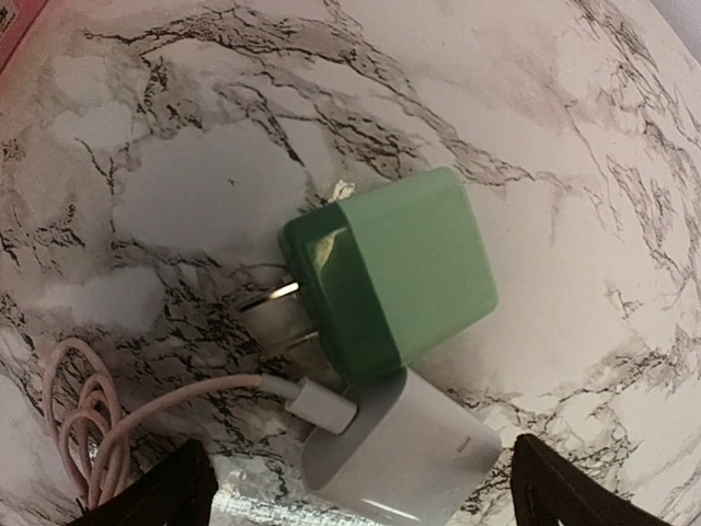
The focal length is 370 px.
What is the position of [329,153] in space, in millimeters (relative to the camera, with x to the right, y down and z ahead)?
(-8, -33, 101)

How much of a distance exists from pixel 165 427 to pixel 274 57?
0.373 ft

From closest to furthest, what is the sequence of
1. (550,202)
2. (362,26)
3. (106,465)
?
1. (106,465)
2. (362,26)
3. (550,202)

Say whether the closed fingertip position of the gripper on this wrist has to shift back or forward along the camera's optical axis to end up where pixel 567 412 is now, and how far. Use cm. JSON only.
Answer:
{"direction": "forward", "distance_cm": 4.2}

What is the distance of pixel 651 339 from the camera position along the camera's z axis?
0.152 m

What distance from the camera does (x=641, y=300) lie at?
146 millimetres

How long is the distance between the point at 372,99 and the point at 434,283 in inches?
2.35

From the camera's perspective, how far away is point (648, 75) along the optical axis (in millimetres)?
145

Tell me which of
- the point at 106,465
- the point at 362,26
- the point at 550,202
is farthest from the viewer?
the point at 550,202

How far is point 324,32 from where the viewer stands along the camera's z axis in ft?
0.322

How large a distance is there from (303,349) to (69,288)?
0.071 m

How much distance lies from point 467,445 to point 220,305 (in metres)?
0.077

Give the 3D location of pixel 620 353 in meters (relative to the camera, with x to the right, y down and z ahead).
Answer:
(0.126, 0.039, 0.143)

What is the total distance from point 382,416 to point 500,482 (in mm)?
87

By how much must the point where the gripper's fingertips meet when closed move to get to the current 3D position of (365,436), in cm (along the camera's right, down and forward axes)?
(0.1, -1.4, -1.1)

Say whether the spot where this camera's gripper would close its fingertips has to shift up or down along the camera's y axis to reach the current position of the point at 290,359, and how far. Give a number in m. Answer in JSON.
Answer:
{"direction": "up", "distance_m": 0.028}

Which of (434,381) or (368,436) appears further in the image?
(434,381)

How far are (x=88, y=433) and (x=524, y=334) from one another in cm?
14.8

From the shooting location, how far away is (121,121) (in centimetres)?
8.4

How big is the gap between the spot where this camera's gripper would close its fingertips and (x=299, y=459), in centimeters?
2.3

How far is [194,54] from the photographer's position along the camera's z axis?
8.8cm

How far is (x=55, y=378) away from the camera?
0.082 meters

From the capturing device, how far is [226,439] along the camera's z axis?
98mm

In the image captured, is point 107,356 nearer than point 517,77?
Yes

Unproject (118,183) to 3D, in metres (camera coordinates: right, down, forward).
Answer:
(-0.066, -0.024, 0.086)

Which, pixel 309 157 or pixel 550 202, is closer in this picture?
pixel 309 157

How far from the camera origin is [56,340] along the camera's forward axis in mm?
82
